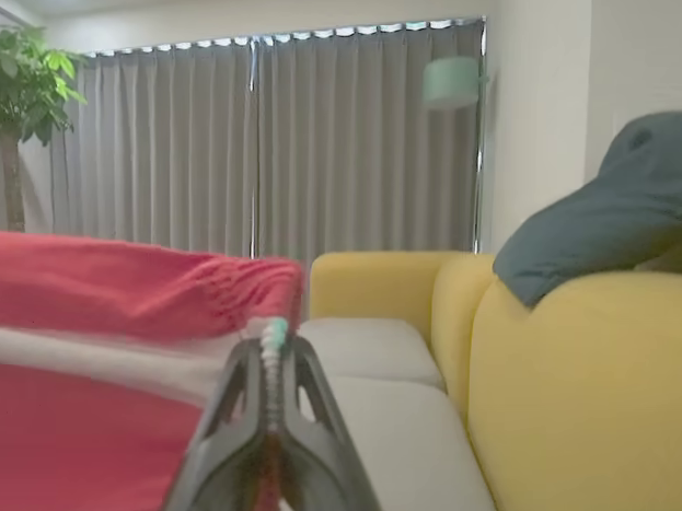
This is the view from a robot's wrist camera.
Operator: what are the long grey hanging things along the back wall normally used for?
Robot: Covering a window, blocking light
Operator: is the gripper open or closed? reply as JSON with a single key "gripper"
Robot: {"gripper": "closed"}
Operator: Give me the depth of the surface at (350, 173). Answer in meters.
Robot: 3.63
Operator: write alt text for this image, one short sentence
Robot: A gripper holds up a red and white cloth beside a yellow sofa with light grey seats.
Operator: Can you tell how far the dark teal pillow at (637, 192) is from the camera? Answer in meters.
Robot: 0.94
